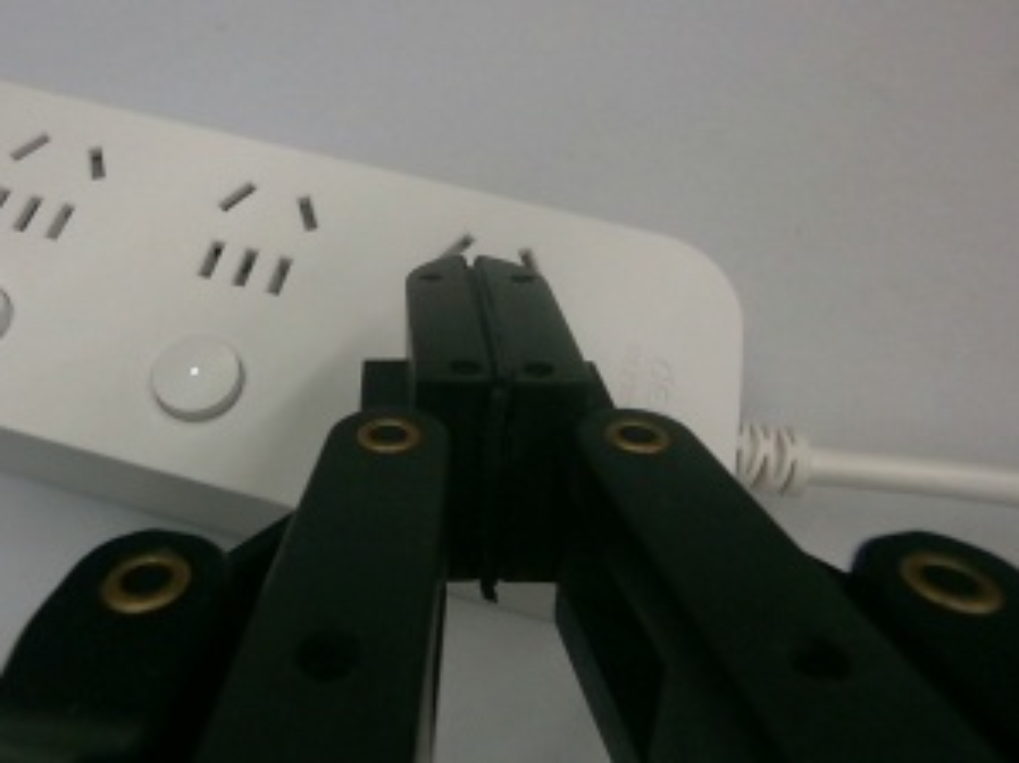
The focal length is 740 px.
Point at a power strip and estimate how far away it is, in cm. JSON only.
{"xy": [66, 287], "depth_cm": 12.8}
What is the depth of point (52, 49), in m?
0.196
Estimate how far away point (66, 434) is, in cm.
11.7
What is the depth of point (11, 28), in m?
0.198
